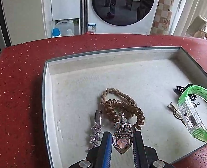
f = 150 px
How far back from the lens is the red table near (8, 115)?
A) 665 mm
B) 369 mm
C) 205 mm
C
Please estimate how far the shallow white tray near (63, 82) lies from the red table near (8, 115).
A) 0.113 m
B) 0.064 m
A
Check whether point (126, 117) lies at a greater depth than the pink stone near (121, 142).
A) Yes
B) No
A
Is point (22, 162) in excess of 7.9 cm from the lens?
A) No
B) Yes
B
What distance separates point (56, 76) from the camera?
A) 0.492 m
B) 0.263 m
B
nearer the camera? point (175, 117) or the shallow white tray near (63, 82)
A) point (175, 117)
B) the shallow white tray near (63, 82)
A
